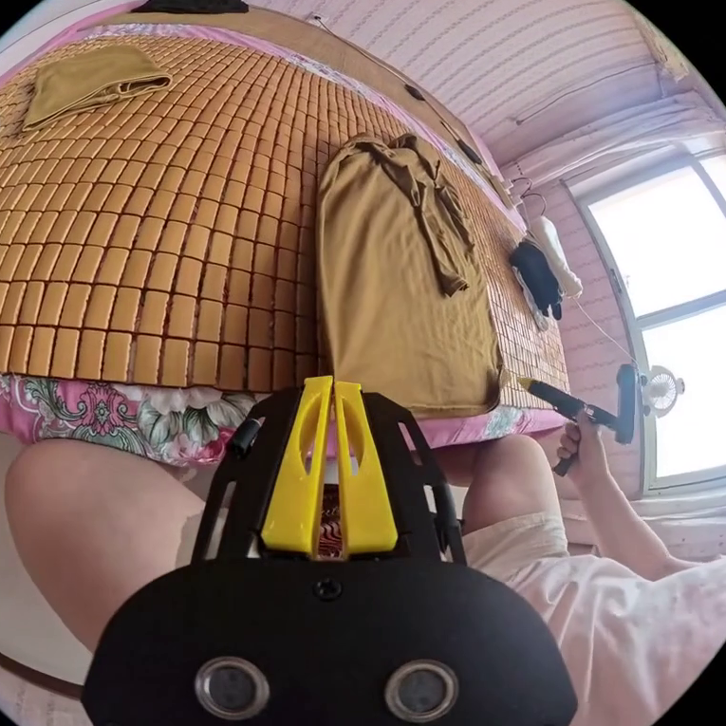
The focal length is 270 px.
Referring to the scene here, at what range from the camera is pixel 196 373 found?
7.71 inches

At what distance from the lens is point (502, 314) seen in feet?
2.05

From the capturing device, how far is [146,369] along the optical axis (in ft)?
0.56

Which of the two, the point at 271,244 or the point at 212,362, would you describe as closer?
the point at 212,362

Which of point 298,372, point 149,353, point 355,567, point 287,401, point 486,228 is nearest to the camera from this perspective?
point 355,567

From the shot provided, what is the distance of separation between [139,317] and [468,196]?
93.2 cm

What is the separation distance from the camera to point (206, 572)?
1.60 inches

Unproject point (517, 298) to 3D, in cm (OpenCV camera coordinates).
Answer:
(48.3, -20.3, 75.0)

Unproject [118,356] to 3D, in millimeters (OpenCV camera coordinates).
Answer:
(-194, -8, 157)

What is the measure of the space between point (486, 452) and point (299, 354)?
0.49 metres

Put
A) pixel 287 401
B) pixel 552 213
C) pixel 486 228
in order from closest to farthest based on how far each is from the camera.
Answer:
pixel 287 401
pixel 486 228
pixel 552 213

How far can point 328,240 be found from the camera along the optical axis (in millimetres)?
300

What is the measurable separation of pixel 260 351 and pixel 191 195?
0.644 ft

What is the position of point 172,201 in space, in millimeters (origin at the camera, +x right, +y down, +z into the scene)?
(-194, -173, 205)

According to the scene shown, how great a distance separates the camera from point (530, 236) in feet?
2.54

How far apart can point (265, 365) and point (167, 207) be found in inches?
7.88

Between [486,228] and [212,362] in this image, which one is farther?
[486,228]

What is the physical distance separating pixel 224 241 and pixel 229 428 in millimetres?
187

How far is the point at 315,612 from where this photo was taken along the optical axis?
3.8 cm

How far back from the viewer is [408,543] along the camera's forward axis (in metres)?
0.06

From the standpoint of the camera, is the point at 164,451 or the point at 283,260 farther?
the point at 283,260

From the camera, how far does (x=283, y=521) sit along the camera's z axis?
0.196 ft

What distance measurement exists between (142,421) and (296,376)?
0.15m
